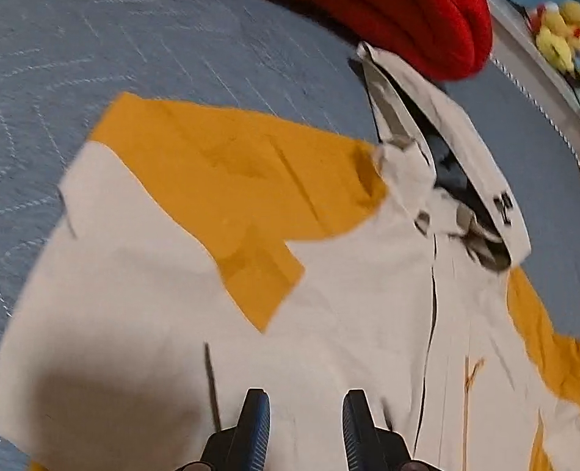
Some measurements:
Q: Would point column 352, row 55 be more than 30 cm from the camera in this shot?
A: yes
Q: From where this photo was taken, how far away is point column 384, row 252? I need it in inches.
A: 12.9 in
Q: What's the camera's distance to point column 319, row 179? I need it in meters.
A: 0.342 m
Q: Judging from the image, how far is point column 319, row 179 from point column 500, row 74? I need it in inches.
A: 35.9 in
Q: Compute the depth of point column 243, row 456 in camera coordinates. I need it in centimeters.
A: 7.9 cm
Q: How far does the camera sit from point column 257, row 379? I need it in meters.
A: 0.231 m
